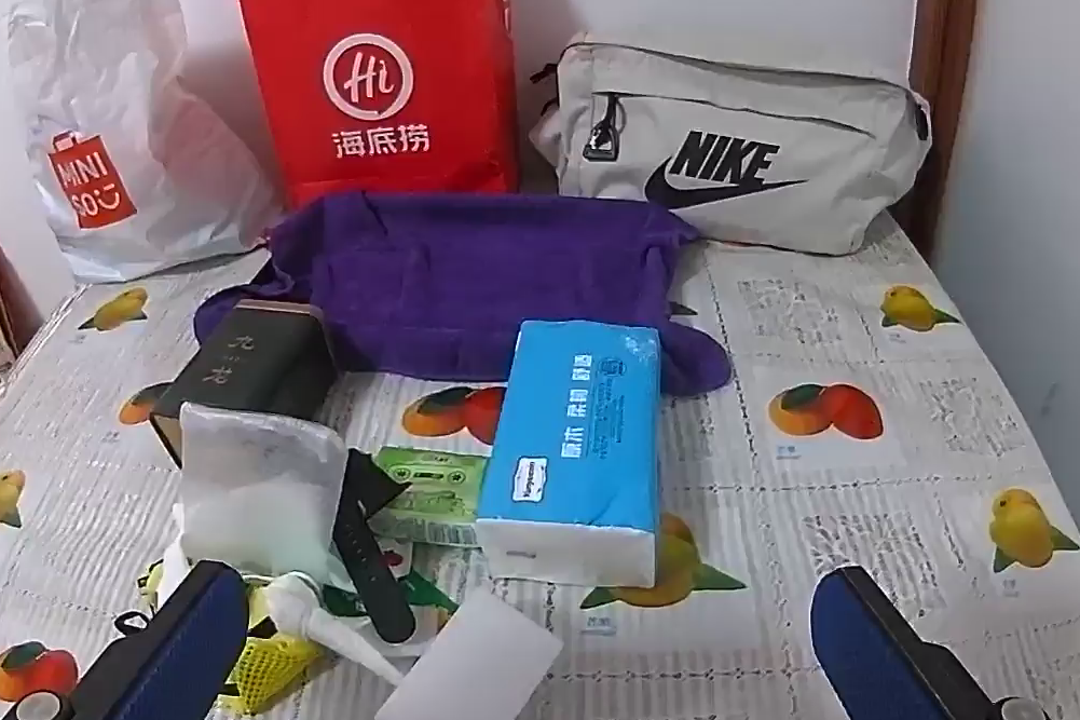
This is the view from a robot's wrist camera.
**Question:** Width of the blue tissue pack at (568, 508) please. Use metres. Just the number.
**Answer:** 0.086

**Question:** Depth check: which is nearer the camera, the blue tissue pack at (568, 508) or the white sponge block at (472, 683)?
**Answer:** white sponge block

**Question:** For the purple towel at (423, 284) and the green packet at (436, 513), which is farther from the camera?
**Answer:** purple towel

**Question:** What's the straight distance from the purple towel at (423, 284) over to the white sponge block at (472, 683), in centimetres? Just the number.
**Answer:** 36.3

